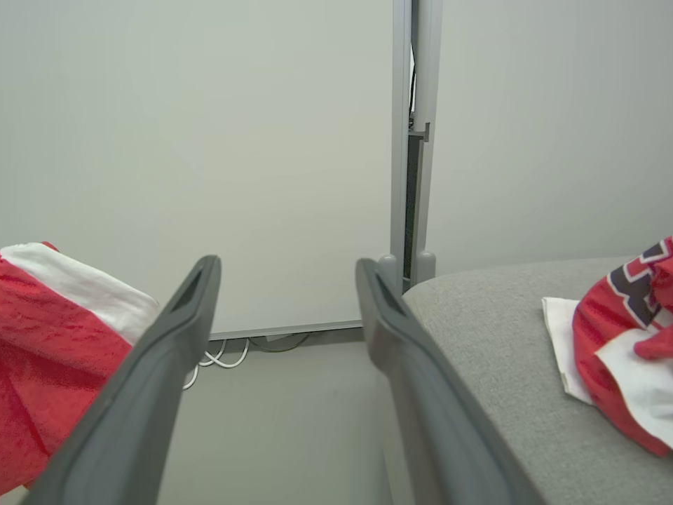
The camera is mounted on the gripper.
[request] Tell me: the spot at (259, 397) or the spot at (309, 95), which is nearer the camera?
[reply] the spot at (309, 95)
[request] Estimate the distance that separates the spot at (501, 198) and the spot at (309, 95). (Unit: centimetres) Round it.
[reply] about 43 centimetres
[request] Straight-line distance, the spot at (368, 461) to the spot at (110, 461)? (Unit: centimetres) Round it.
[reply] about 65 centimetres
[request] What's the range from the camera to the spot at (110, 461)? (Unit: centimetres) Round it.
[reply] about 5 centimetres
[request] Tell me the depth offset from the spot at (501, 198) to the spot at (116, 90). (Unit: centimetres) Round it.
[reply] about -19 centimetres
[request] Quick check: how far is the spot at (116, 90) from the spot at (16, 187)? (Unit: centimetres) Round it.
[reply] about 29 centimetres
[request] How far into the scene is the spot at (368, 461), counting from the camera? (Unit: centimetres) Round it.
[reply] about 60 centimetres
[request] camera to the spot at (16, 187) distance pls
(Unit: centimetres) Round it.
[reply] about 58 centimetres
